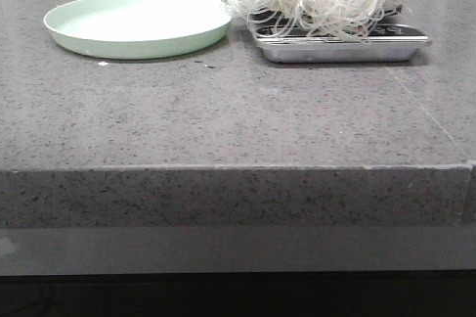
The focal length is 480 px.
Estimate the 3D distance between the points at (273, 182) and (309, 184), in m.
0.020
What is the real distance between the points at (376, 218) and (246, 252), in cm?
8.4
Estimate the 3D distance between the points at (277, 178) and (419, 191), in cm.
8.0
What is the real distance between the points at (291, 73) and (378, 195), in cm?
14.9
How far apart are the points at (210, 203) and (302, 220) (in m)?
0.053
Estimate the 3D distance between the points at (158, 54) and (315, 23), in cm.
13.1
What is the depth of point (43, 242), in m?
0.299
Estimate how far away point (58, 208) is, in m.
0.268
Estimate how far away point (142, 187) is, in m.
0.263
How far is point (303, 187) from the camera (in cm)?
26.3
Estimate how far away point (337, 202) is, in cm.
26.7
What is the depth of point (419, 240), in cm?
30.2
